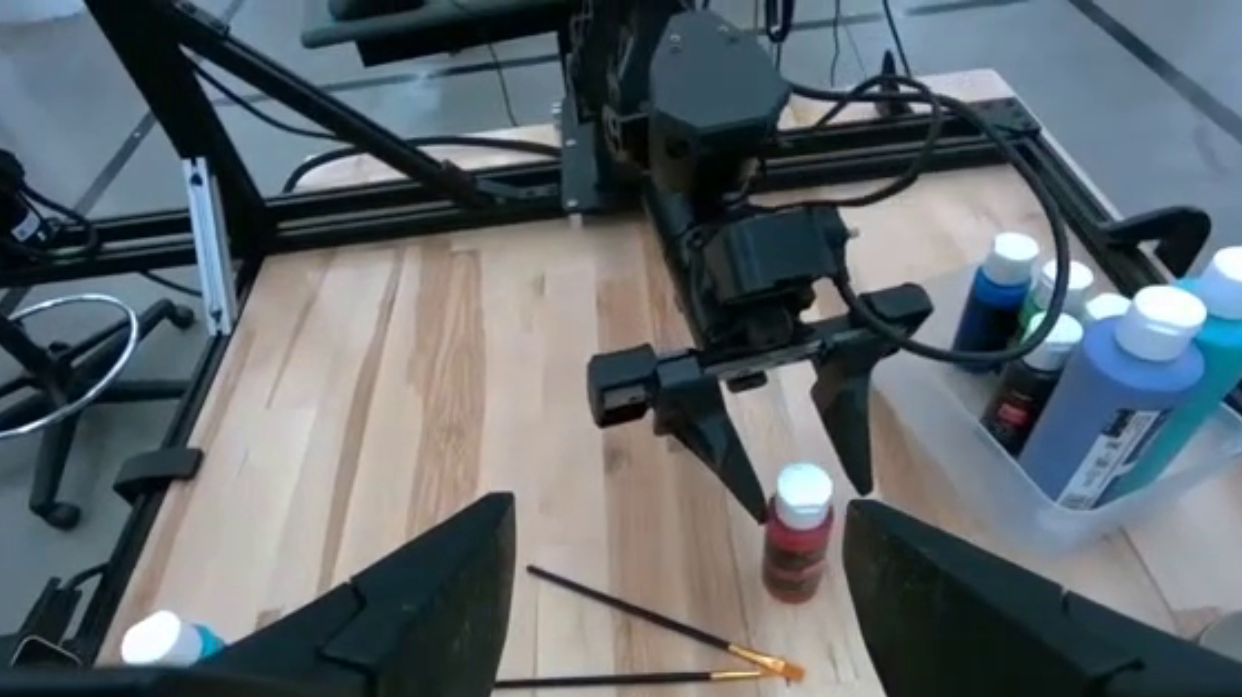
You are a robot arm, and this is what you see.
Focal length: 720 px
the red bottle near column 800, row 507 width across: 1.3 inches
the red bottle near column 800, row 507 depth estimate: 13.7 inches
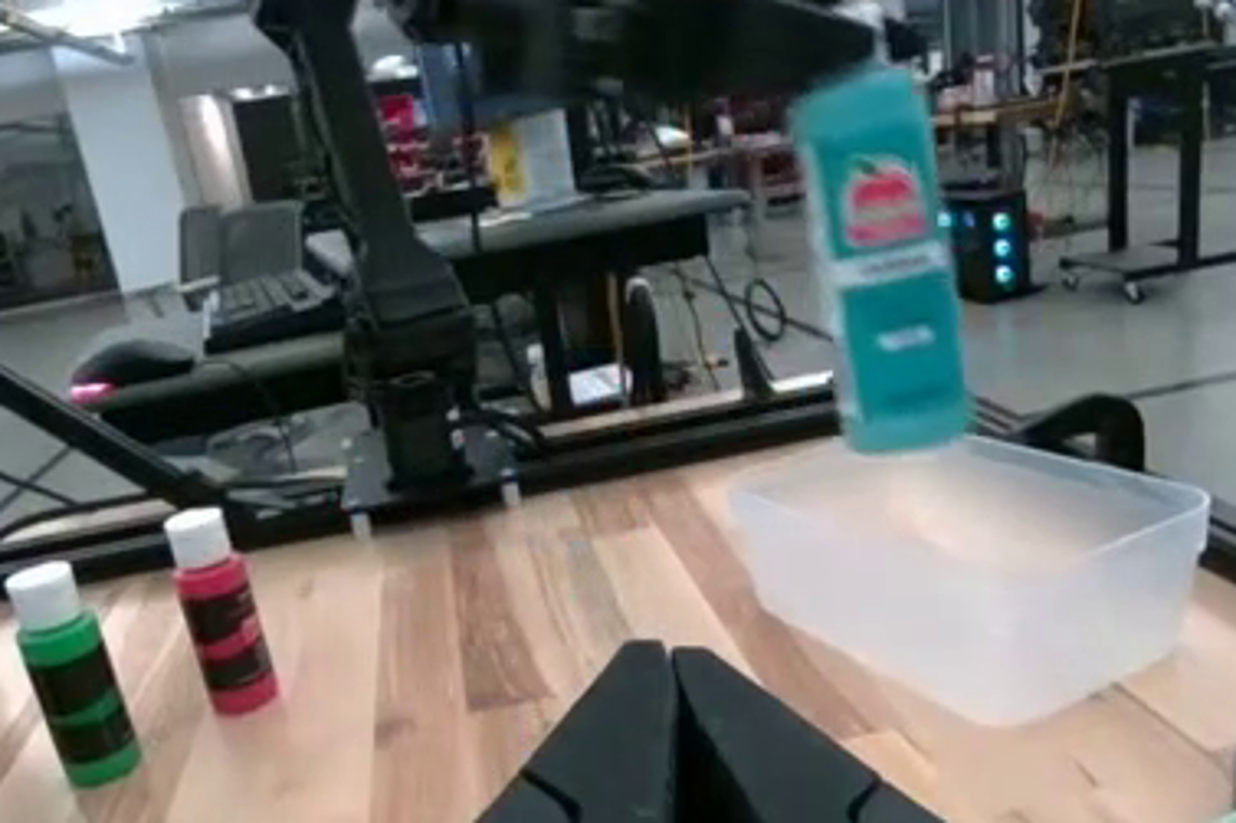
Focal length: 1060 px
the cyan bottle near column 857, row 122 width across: 1.8 inches
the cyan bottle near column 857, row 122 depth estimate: 14.8 inches
